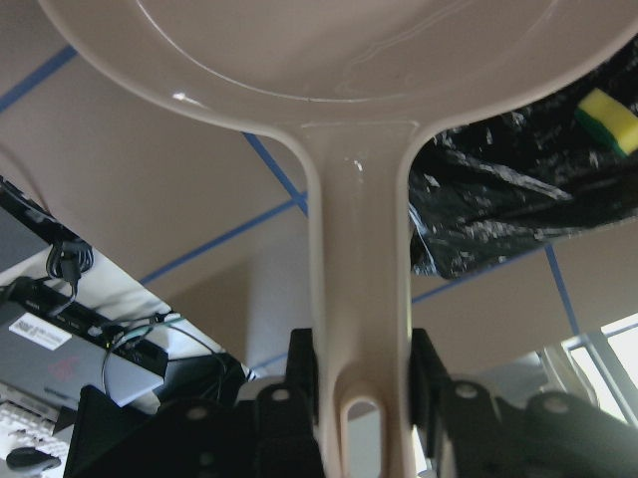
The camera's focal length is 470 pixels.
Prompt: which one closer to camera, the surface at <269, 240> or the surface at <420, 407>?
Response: the surface at <420, 407>

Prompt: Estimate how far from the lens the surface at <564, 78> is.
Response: 137 mm

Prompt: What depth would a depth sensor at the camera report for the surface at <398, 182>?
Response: 144 mm

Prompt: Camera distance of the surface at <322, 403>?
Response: 142 mm

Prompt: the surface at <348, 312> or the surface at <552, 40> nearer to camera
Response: the surface at <348, 312>

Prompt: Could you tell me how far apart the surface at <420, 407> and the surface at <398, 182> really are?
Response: 66 mm

